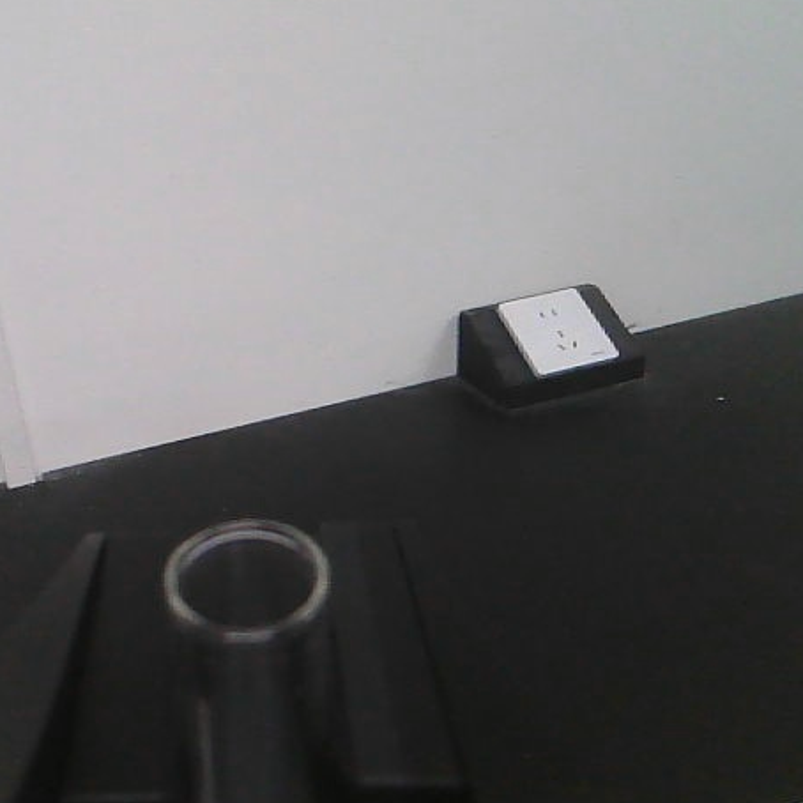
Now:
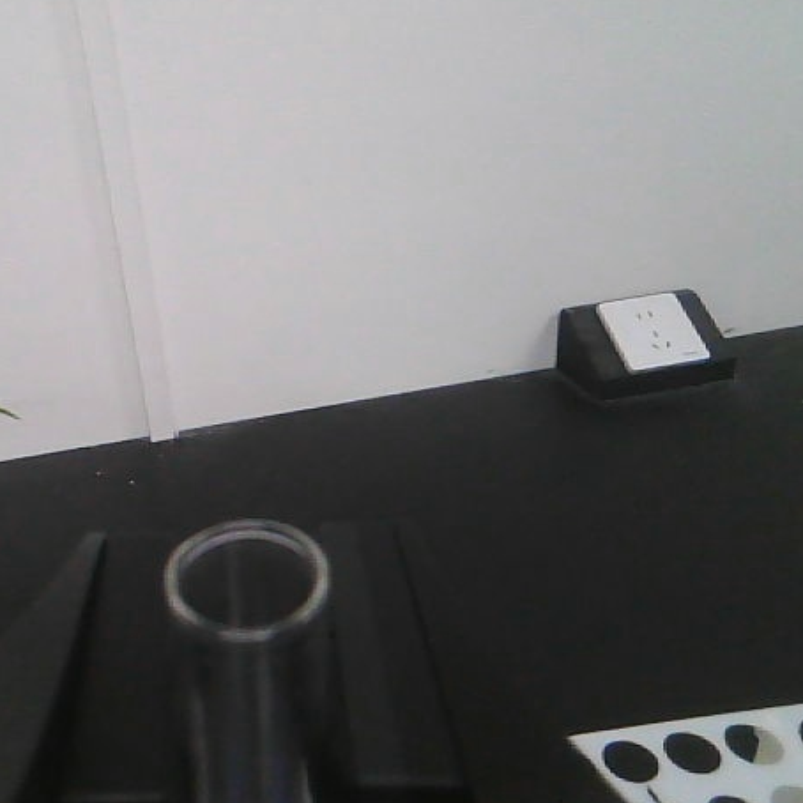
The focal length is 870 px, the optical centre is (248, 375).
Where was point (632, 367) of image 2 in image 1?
[539, 371]
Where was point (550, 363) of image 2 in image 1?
[452, 371]
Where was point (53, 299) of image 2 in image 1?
out of view
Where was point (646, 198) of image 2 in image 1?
[541, 188]
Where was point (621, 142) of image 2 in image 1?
[513, 127]
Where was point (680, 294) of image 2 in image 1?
[581, 289]
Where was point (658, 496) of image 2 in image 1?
[580, 515]
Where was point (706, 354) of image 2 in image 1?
[614, 353]
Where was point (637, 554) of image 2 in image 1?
[564, 588]
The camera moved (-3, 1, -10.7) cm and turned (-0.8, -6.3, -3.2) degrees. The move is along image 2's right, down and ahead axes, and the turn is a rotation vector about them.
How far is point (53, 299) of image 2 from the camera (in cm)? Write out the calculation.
Same point in image 1: out of view, so can't triangulate
Depth by eye ≈ 81.9 cm
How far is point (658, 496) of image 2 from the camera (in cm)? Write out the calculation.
Same point in image 1: (580, 515)
Lens distortion: small
With the camera's turn undone = (580, 515) rotated by (0.8, 6.3, 3.2) degrees = (685, 531)
Shift in y = 531 - 496 = 35 px
Pixels from centre = 531 - 375 = 156 px
Depth = (focal length * move down - pixels from centre * move ahead) / shift = (870 * 1 - 156 * (-10.7)) / 35 = (870 - (-1669.2)) / 35 = 2539.2 / 35 = 72.5 cm
